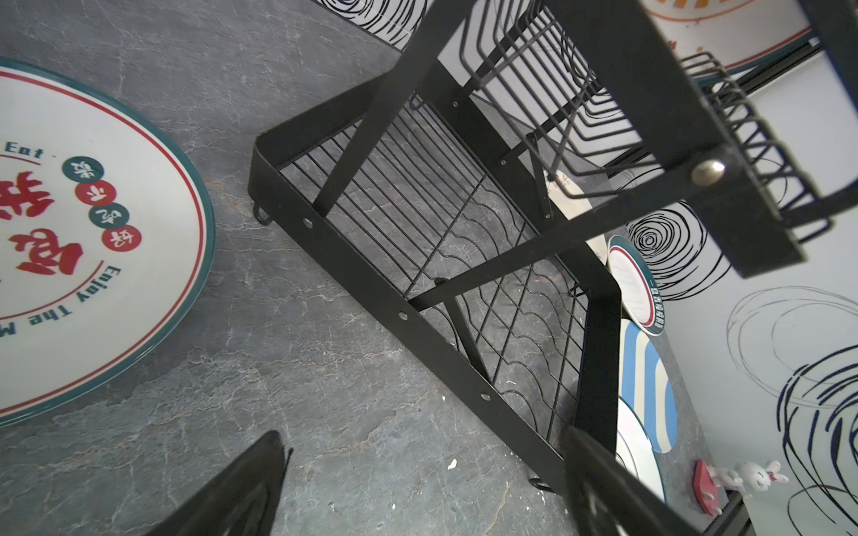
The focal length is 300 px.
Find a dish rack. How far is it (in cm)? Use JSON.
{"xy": [403, 186], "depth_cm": 35.2}
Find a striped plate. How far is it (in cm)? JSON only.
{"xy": [645, 384], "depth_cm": 51.9}
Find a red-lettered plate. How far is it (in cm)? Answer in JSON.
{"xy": [108, 220], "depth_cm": 19.6}
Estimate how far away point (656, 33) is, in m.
0.09
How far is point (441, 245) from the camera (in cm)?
33.6
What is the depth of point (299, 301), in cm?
25.0
